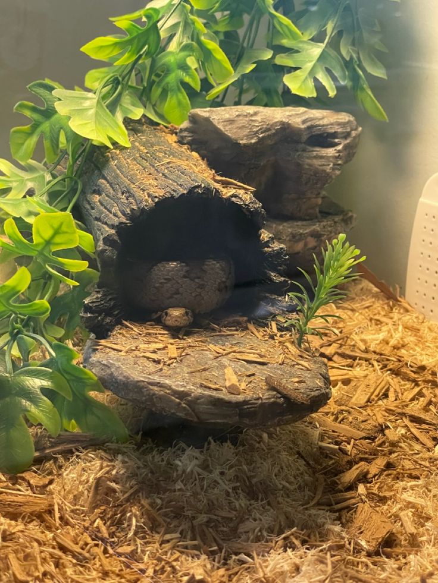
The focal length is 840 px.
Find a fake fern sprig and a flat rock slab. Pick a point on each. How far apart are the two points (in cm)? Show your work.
Fake fern sprig: pixel (324, 287), depth ≈ 57.8 cm
Flat rock slab: pixel (210, 374), depth ≈ 52.8 cm
Gap in the image plane ≈ 9.4 cm
Depth gap = 57.8 − 52.8 = 5.0 cm
Total distance = √(gap in the image plane² + depth gap²) = √(9.4² + 5.0²) = 10.6 cm
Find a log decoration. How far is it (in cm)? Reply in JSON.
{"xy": [191, 256], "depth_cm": 59.7}
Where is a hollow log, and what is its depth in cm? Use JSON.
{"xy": [171, 221], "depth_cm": 59.1}
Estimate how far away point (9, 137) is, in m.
0.652
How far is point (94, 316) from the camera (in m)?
0.569
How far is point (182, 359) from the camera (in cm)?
54.1
